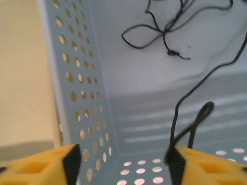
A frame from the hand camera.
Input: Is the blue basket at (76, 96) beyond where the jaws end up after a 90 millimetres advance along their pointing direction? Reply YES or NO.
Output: NO.
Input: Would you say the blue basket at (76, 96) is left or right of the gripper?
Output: The blue basket at (76, 96)? left.
